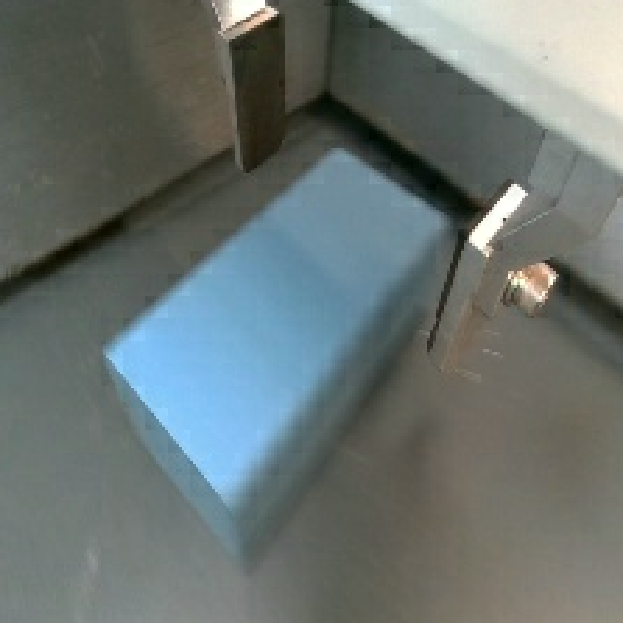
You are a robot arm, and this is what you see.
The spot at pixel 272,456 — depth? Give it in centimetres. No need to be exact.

11

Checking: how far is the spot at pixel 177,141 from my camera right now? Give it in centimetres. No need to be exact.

19

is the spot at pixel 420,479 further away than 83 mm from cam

Yes.

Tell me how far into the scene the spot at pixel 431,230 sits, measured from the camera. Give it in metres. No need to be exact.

0.15

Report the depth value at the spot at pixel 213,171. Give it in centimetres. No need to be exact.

21

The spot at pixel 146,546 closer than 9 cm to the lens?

No.

